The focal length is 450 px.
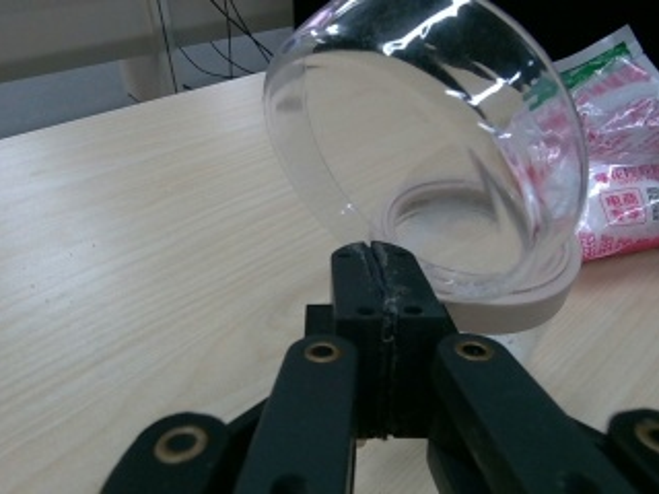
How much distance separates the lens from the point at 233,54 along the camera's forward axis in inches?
68.97

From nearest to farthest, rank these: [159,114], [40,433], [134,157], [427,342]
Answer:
[427,342] < [40,433] < [134,157] < [159,114]

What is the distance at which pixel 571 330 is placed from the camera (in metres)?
0.254

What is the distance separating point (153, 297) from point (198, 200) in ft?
0.327

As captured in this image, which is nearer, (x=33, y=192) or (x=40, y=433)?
(x=40, y=433)

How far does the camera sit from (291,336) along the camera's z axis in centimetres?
24.7

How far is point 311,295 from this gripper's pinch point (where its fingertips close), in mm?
160

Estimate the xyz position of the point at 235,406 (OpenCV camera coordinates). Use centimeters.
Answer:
(-4.5, 7.7, 21.5)

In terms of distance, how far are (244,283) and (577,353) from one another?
19.5cm

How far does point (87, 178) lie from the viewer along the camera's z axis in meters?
0.361

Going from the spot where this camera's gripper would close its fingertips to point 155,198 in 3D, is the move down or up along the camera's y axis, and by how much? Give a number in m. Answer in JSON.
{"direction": "up", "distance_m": 0.044}

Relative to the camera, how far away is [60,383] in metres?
0.221

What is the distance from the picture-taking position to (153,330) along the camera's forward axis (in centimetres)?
24.7

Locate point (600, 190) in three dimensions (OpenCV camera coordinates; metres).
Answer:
(0.175, -0.037, 0.286)

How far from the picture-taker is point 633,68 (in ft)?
1.192

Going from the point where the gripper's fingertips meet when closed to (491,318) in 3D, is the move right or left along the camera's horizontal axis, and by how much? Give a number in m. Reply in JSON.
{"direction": "right", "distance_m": 0.043}

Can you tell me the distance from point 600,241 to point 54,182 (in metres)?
0.398

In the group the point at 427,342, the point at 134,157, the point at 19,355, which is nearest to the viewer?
the point at 427,342

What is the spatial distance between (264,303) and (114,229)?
0.130 meters

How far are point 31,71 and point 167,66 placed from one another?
43.4cm

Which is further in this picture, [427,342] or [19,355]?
[19,355]

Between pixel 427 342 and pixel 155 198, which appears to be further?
pixel 155 198

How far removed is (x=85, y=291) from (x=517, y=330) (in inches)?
9.44

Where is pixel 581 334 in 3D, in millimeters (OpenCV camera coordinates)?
(144, 50, 252)

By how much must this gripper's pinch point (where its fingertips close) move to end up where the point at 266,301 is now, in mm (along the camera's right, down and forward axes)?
(-48, 25, 152)

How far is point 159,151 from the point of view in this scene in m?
0.396

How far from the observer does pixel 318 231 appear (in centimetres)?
31.7
